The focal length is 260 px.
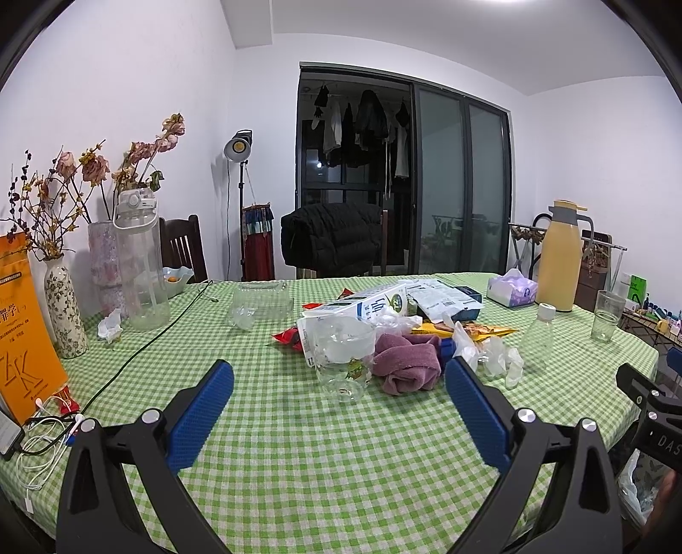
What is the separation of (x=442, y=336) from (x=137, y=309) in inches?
22.23

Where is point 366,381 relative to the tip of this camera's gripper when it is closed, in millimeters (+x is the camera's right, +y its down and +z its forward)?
(31, 73, 159)

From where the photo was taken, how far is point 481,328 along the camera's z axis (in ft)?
1.23

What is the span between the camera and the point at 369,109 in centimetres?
236.0

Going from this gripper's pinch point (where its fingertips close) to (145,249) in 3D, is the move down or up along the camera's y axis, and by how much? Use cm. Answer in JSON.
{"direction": "up", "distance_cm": 10.8}

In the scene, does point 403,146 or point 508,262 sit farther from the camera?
point 403,146

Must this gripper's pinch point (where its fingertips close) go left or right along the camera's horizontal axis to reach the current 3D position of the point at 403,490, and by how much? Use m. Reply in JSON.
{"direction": "right", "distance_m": 0.055}

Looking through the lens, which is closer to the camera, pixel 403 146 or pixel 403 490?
pixel 403 490

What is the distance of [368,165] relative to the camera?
11.546 ft

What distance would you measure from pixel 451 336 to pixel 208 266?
1.59 meters

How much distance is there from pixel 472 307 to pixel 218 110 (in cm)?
197.0

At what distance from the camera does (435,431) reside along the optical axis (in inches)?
9.34

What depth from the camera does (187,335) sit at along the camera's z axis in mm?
429

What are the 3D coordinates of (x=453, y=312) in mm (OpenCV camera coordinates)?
(194, 41, 415)

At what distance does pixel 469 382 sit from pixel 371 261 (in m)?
1.22

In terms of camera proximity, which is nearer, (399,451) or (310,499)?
(310,499)

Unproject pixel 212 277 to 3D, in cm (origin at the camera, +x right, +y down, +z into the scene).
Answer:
(-85.9, -7.0, 162.1)

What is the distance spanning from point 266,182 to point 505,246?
2.56m

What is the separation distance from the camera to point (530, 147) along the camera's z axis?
2.16 m

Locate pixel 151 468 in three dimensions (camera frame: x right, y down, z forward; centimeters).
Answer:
(-4.9, 4.7, 4.2)

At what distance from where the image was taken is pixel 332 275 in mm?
1240

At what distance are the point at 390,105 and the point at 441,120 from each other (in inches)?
39.05

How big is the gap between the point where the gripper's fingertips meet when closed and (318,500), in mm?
144

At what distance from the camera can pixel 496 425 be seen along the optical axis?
64 millimetres

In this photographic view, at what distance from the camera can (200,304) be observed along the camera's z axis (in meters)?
0.59

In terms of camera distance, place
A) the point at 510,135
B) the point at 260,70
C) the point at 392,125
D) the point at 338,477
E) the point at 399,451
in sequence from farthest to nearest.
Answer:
the point at 392,125
the point at 510,135
the point at 260,70
the point at 399,451
the point at 338,477

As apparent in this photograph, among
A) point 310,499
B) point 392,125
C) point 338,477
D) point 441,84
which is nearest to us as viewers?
point 310,499
